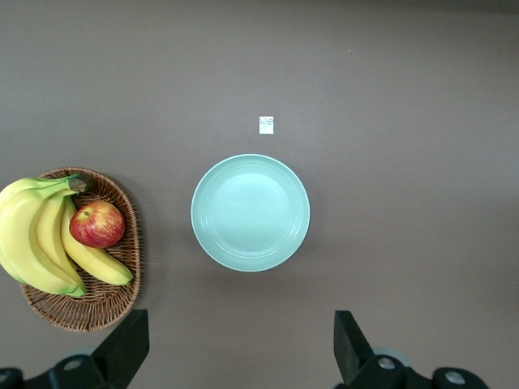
[request] Find the plate. Give the pixel, then the depth in meters.
[reply] [250, 212], 0.544 meters
